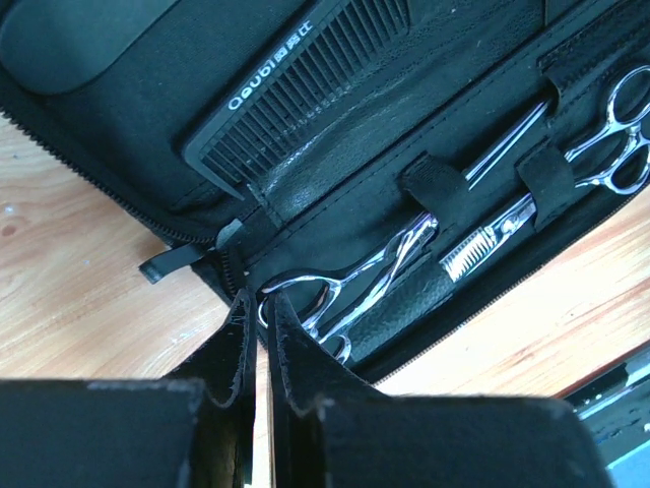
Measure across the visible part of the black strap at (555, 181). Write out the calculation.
Physical size ≈ 2.0 cm
Endpoints: (529, 190), (573, 176)
Apparent size = sqrt((573 - 529)^2 + (190 - 176)^2) = 46 px
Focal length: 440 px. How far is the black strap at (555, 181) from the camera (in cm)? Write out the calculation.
Distance = focal length * physical size / apparent size = 440 * 2.0 / 46 = 19.1 cm
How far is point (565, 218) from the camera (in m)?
0.193
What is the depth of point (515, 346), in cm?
25.4
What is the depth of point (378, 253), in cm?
16.7
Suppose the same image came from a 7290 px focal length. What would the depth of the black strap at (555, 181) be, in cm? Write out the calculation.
Distance = focal length * physical size / apparent size = 7290 * 2.0 / 46 = 317.0 cm
